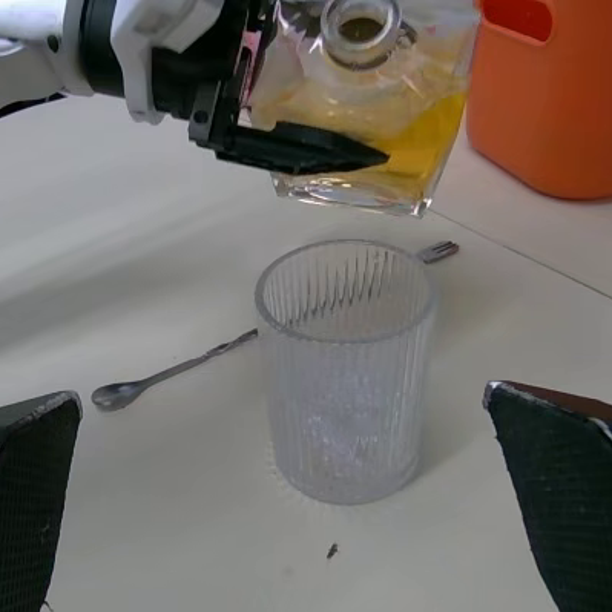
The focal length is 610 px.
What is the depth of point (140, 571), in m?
0.250
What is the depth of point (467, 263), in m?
0.386
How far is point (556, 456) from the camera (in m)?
0.083
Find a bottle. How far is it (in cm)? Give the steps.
Position in the image: (365, 69)
Endpoints: (255, 82), (462, 110)
Size in the image = √((462 − 255)² + (110 − 82)²) = 209 px
Physical size ≈ 8.2 cm
Distance from the camera = focal length × physical size / size in the image = 610 × 8.2 / 209 = 23.9 cm
